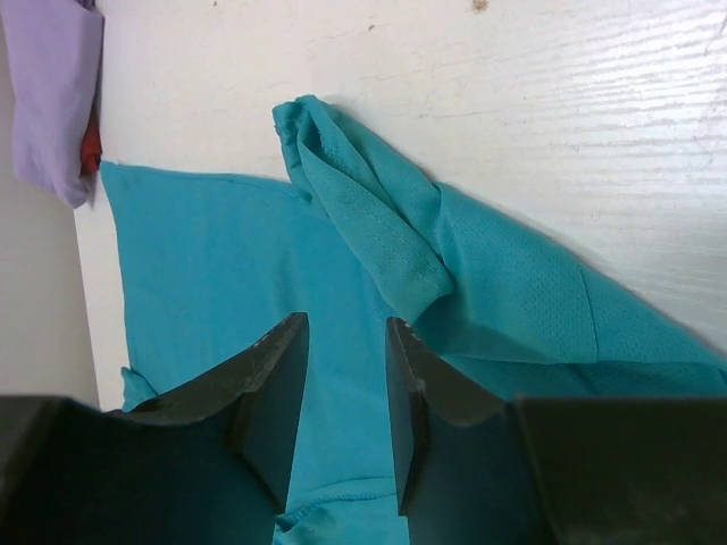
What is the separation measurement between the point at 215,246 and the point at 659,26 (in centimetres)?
29.2

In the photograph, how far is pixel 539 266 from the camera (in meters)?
0.15

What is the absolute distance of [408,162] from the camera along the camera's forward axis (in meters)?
0.19

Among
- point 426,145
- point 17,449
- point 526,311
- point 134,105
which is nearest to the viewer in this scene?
point 17,449

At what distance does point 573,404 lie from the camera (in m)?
0.04

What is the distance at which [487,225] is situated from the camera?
0.16m

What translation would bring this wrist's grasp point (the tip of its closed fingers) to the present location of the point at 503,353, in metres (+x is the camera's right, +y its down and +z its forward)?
(0.059, 0.011, 0.016)

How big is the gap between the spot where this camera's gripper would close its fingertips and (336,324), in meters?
0.09

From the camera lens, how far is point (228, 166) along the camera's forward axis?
30.9 centimetres

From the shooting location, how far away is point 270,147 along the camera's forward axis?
268 millimetres

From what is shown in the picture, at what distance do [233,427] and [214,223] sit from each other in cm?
28.5

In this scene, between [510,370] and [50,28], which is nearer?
[510,370]

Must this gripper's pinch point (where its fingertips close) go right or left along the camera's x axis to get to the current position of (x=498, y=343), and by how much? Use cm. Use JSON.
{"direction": "right", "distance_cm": 5.7}

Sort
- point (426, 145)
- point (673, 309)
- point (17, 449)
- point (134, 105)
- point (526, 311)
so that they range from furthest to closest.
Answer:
point (134, 105), point (426, 145), point (526, 311), point (673, 309), point (17, 449)

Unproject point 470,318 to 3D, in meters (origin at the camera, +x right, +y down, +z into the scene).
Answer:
(0.042, 0.015, 0.175)

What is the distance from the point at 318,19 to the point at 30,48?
1.586ft

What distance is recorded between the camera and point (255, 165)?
11.19 inches

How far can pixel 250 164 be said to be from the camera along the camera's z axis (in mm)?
288

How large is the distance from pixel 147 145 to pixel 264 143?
207mm

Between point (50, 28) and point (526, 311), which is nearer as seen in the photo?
point (526, 311)

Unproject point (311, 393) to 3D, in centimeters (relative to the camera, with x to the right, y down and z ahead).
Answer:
(-3.1, 6.9, 26.8)

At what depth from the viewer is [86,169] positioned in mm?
534

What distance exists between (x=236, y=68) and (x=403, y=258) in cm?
19.2

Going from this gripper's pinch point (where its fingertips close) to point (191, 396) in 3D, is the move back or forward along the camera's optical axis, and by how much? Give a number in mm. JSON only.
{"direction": "back", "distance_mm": 69}

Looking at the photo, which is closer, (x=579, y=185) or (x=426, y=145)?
(x=579, y=185)

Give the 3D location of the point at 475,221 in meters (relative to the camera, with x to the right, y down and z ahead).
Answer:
(0.042, -0.021, 0.167)
